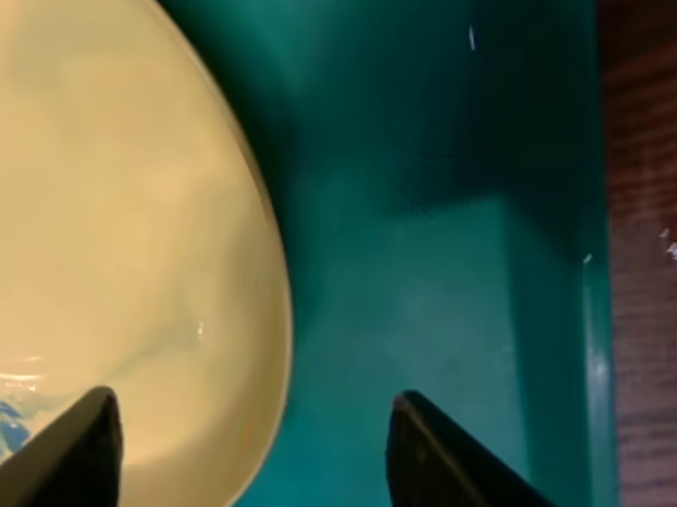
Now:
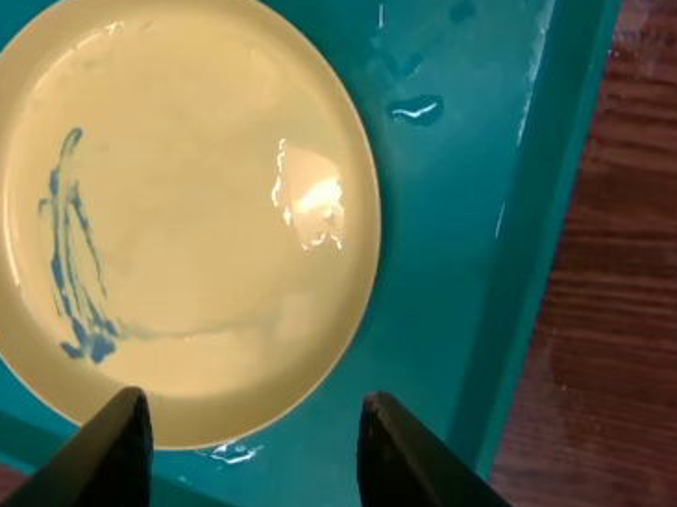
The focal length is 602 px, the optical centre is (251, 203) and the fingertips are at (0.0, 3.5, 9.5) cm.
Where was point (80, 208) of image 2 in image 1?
out of view
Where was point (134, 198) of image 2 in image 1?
out of view
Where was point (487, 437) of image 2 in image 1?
[589, 395]
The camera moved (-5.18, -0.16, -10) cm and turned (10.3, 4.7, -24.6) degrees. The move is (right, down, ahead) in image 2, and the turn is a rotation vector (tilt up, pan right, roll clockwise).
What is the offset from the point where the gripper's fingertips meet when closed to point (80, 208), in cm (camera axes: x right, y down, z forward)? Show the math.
Match in image 1: out of view, so can't triangulate
Estimated depth ≈ 26.5 cm
Right of the camera = (x − centre x) × depth / focal length = (80 − 251) × 26.5 / 602 = -7.5 cm
Down from the camera = (y − centre y) × depth / focal length = (208 − 203) × 26.5 / 602 = 0.2 cm
From the fingertips = (right, down, depth) − fingertips = (-7.5, 0.2, 26.5) − (0.0, 3.5, 9.5) = (-7.5, -3.3, 17.0) cm
Between the fingers? no
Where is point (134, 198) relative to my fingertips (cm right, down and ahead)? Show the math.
Match in image 1: out of view, so can't triangulate
Estimated depth ≈ 25.7 cm
Right of the camera = (x − centre x) × depth / focal length = (134 − 251) × 25.7 / 602 = -5.0 cm
Down from the camera = (y − centre y) × depth / focal length = (198 − 203) × 25.7 / 602 = -0.2 cm
From the fingertips = (right, down, depth) − fingertips = (-5.0, -0.2, 25.7) − (0.0, 3.5, 9.5) = (-5.0, -3.7, 16.2) cm
Between the fingers? no
